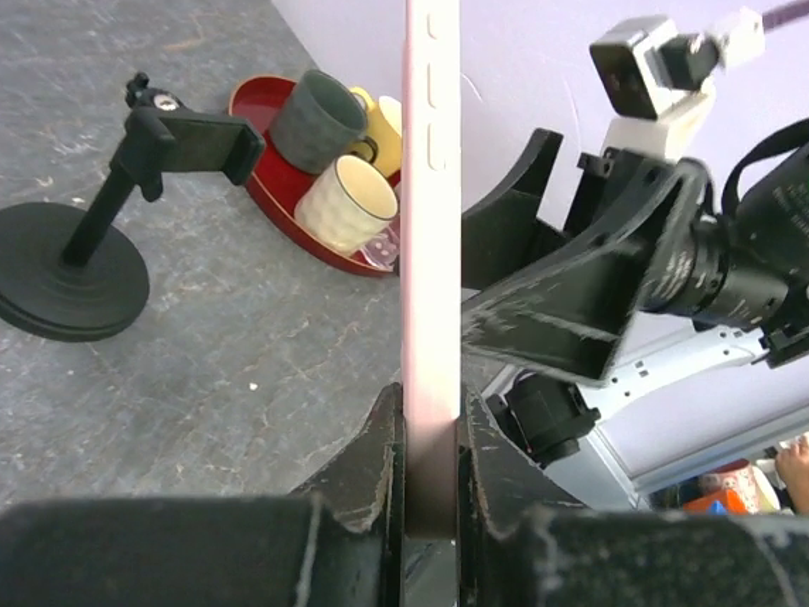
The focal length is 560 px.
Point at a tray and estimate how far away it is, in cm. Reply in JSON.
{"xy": [265, 187], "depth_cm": 61.0}
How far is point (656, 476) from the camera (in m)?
0.876
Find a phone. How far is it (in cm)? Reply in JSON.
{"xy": [432, 201], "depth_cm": 11.9}
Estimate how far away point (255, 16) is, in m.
0.805
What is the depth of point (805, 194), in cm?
25.2
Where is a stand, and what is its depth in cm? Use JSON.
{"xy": [60, 265], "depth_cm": 38.2}
